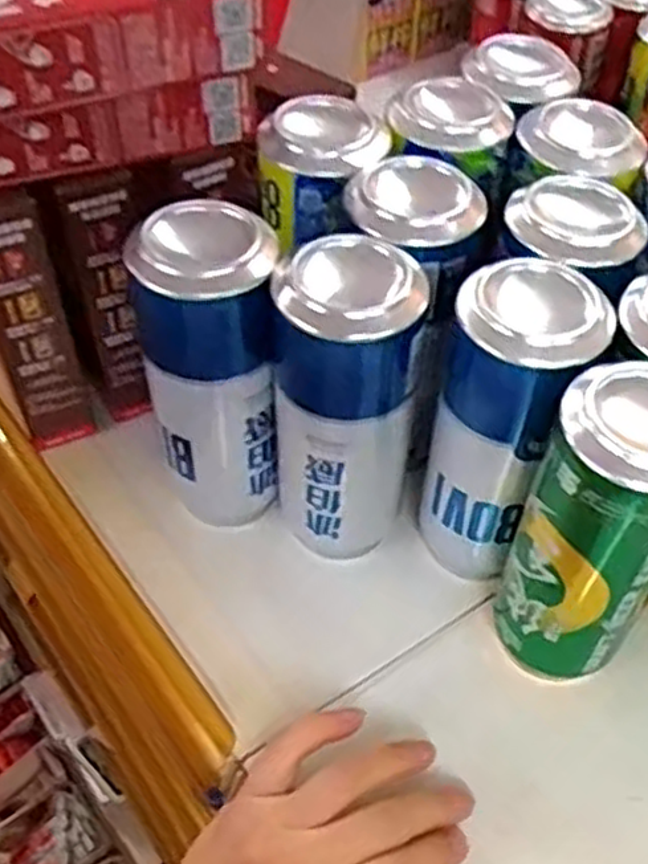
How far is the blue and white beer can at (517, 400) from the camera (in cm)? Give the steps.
Endpoints: (571, 268), (431, 554)
Physical size: about 14.9 cm
Size in pixels = sqrt((571 - 431)^2 + (554 - 268)^2) = 318 px
Focal length: about 890 px
Distance = focal length * physical size / size in pixels = 890 * 14.9 / 318 = 41.7 cm
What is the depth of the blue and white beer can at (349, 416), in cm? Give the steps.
Endpoints: (349, 234), (349, 558)
Physical size: about 15.5 cm
Size in pixels = 558 - 234 = 324 px
Distance = focal length * physical size / size in pixels = 890 * 15.5 / 324 = 42.6 cm
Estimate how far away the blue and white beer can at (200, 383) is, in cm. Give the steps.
Endpoints: (187, 201), (250, 523)
Physical size: about 15.6 cm
Size in pixels = sqrt((250 - 187)^2 + (523 - 201)^2) = 328 px
Distance = focal length * physical size / size in pixels = 890 * 15.6 / 328 = 42.3 cm
